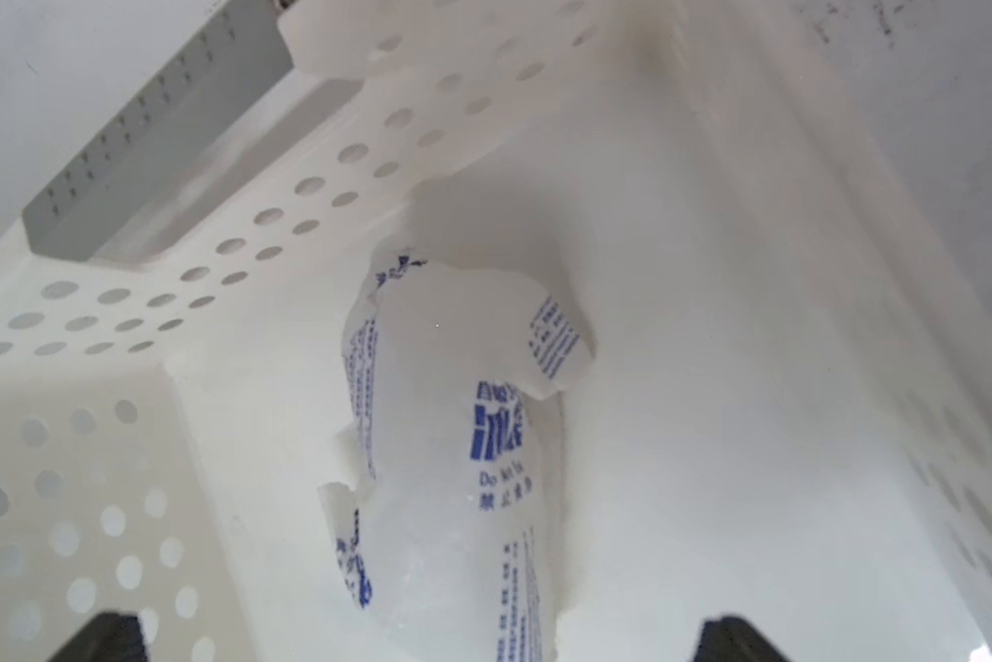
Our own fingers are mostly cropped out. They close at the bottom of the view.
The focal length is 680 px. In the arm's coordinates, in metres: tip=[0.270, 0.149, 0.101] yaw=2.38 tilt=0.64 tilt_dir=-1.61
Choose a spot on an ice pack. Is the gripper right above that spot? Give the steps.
Ice pack: pixel (469, 482)
Spot straight below the gripper: (548, 491)
Gap right in the picture ≈ -0.013 m
Gap up in the picture ≈ 0.004 m
Picture right, in the arm's axes = (cos(yaw), sin(yaw)) = (cos(2.38), sin(2.38)) = (-0.724, 0.690)
Picture up, in the arm's axes = (-sin(yaw), cos(yaw)) = (-0.690, -0.724)
Move = gap right × picture right + gap up × picture up = -0.013 × (-0.724, 0.690) + 0.004 × (-0.690, -0.724) = (0.007, -0.012) m
Target = tip + move = (0.270, 0.149) + (0.007, -0.012) = (0.277, 0.137) m
Distance to move = √(0.007² + (-0.012)²) = 0.014 m
Lined up (within 0.02 m)? 0.014 < 0.02, so yes
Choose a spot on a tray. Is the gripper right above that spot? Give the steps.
Tray: pixel (79, 504)
Spot straight below the gripper: (548, 491)
Gap right in the picture ≈ -0.131 m
Gap up in the picture ≈ -0.015 m
Picture right, in the arm's axes = (cos(yaw), sin(yaw)) = (cos(2.38), sin(2.38)) = (-0.724, 0.690)
Picture up, in the arm's axes = (-sin(yaw), cos(yaw)) = (-0.690, -0.724)
Move = gap right × picture right + gap up × picture up = -0.131 × (-0.724, 0.690) + (-0.015) × (-0.690, -0.724) = (0.105, -0.080) m
Target = tip + move = (0.270, 0.149) + (0.105, -0.080) = (0.375, 0.069) m
Distance to move = √(0.105² + (-0.080)²) = 0.132 m
Lined up (within 0.02 m)? 0.132 ≥ 0.02, so no
